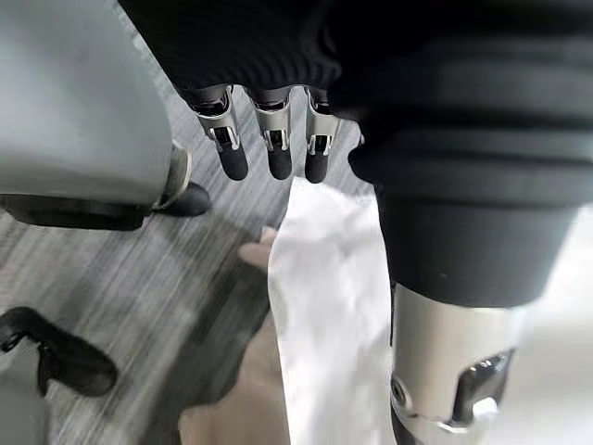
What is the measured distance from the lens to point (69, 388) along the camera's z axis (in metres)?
0.471

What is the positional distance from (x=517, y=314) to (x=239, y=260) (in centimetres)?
54.9

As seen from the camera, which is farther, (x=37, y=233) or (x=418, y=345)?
(x=37, y=233)

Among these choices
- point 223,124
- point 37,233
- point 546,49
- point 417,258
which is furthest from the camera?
point 37,233

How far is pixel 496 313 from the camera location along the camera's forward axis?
6.1 centimetres

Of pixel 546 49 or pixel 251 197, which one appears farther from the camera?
pixel 251 197

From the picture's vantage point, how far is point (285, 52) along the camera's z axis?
6.7 centimetres

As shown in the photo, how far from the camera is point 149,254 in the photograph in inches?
20.96

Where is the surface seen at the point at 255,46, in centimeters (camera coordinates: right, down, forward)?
(-1.2, -4.4, 6.7)

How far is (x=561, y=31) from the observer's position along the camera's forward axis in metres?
0.040

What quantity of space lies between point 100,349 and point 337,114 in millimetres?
613

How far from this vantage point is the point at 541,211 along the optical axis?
52 mm

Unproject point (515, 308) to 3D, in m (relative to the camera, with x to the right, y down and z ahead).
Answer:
(0.046, 0.017, 0.062)

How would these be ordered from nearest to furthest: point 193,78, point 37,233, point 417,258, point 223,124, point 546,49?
point 546,49 < point 417,258 < point 193,78 < point 223,124 < point 37,233

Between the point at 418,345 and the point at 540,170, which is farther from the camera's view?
the point at 418,345

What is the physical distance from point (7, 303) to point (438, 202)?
25.80 inches

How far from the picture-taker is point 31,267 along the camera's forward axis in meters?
0.468

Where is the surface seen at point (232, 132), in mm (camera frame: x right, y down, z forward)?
(-37, -51, 144)

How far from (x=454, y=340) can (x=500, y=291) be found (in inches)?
0.60

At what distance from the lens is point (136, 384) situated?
510 mm

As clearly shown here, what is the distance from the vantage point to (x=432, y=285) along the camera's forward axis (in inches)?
2.52

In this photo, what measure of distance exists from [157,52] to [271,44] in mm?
35

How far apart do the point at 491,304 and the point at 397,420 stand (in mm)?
43
